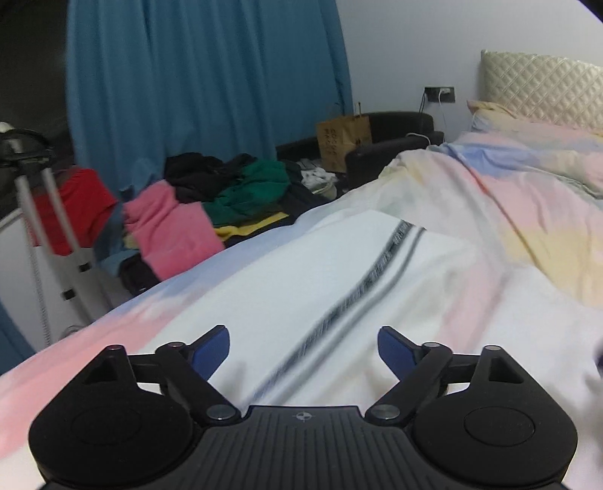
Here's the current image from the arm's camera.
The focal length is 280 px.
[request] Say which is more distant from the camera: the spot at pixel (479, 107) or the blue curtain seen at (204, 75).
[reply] The blue curtain seen at (204, 75).
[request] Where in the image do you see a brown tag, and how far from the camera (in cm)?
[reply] Brown tag not visible.
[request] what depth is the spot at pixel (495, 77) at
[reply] 80.4 cm.
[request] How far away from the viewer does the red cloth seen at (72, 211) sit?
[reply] 77.8 cm.
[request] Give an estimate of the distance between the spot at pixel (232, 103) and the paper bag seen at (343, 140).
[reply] 59.9 cm.
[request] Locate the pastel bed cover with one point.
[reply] (509, 196)
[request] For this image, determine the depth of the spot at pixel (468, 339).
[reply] 20.8 cm.
